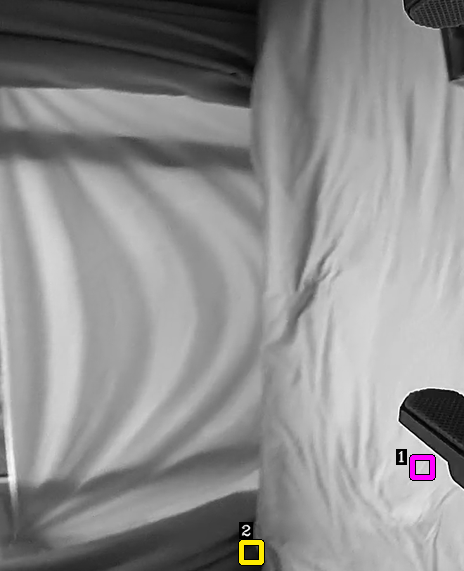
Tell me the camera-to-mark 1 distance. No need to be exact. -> 66 cm.
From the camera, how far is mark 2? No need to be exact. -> 116 cm.
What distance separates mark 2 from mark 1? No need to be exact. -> 76 cm.
